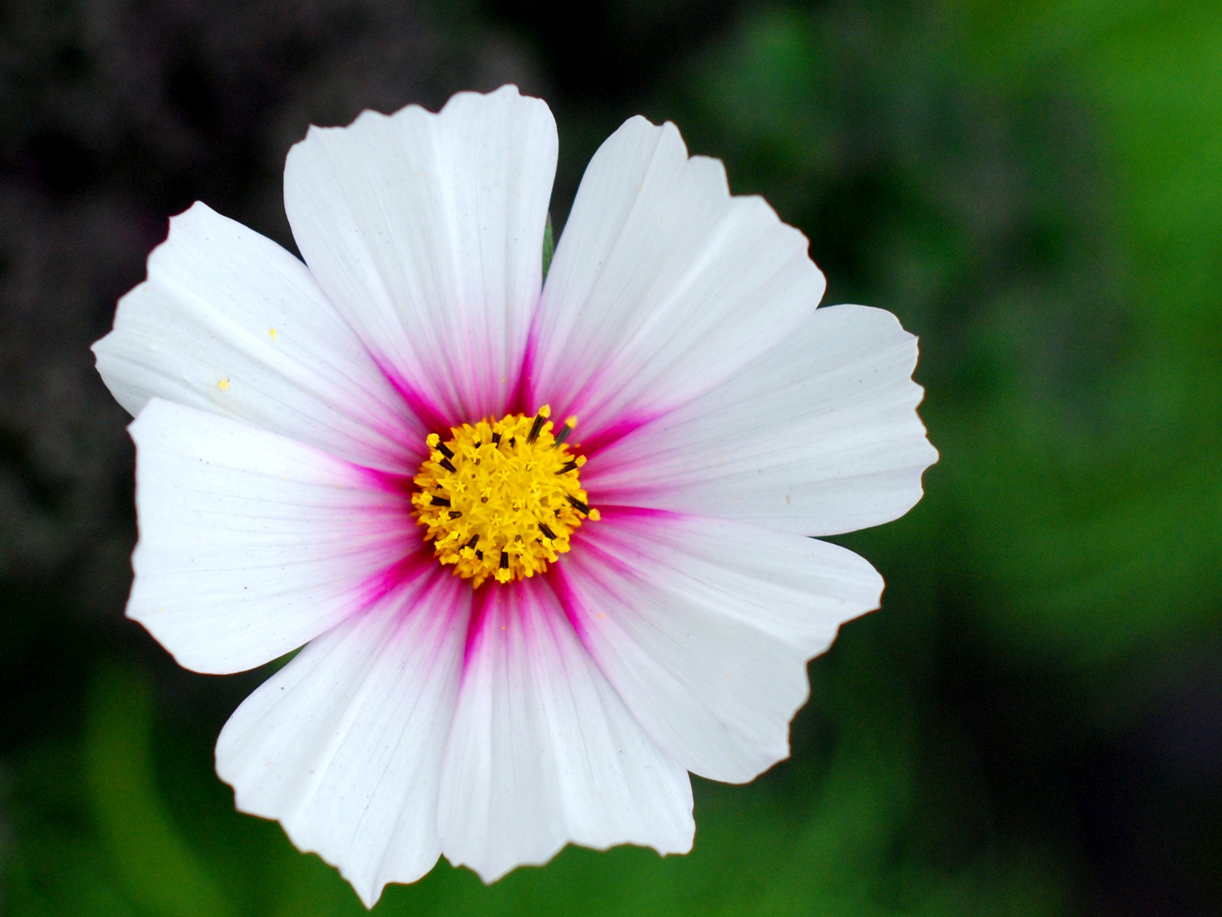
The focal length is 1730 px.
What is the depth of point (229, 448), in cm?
14.1
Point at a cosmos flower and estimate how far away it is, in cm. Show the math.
Position in the image: (506, 486)
Opposite edges: (136, 556), (916, 404)
Size in pixels = sqrt((916 - 136)**2 + (556 - 404)**2) = 795 px
Actual size ~ 6.8 cm
Distance from the camera = focal length * actual size / size in pixels = 1730 * 6.8 / 795 = 14.8 cm
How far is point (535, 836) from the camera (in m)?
0.143
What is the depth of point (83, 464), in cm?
20.1
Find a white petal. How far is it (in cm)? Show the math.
Position in the image: (790, 434)
Opposite edges: (591, 496), (919, 396)
Size in pixels = sqrt((919 - 591)**2 + (496 - 396)**2) = 343 px
Actual size ~ 3.0 cm
Distance from the camera = focal length * actual size / size in pixels = 1730 * 3.0 / 343 = 15.1 cm
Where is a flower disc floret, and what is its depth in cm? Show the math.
Position in the image: (501, 496)
Opposite edges: (435, 541), (572, 449)
Size in pixels = sqrt((572 - 435)**2 + (541 - 449)**2) = 165 px
Actual size ~ 1.5 cm
Distance from the camera = focal length * actual size / size in pixels = 1730 * 1.5 / 165 = 15.7 cm
